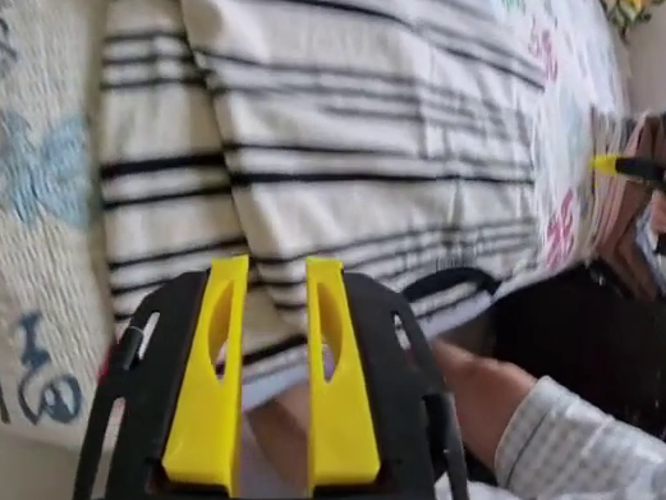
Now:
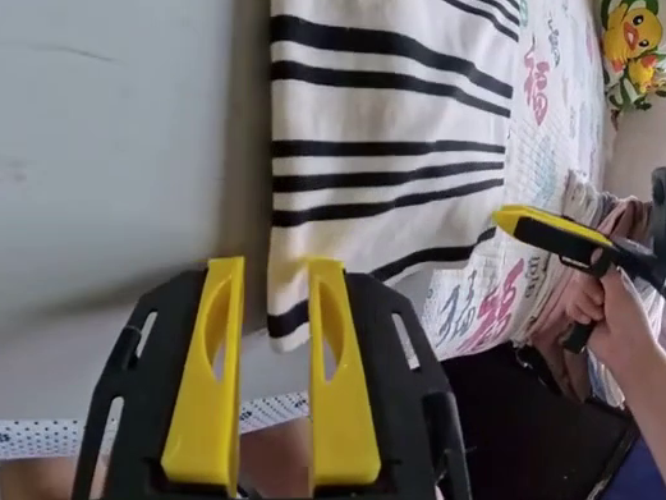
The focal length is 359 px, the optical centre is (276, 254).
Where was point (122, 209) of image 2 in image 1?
[380, 211]
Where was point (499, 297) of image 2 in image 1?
[559, 220]
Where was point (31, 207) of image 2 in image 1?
[349, 218]
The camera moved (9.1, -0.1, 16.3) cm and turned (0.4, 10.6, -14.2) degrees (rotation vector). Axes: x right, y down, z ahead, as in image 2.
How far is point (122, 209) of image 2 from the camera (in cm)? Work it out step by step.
In image 1: (380, 211)
Lens distortion: too large to triangulate
Estimated depth ≈ 12.0 cm
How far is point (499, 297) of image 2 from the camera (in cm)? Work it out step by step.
In image 1: (559, 220)
Lens distortion: too large to triangulate
Estimated depth ≈ 39.9 cm
